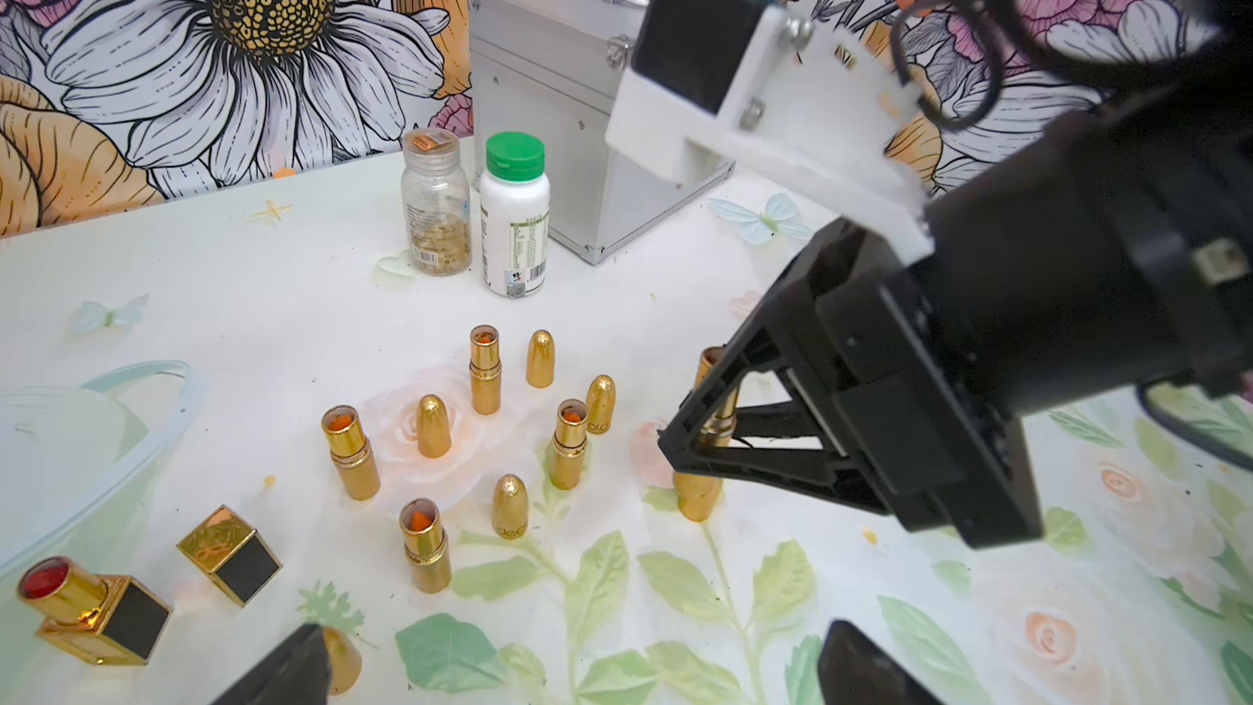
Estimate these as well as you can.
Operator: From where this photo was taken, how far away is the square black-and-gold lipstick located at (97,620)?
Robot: It's roughly 19.7 cm from the lens.
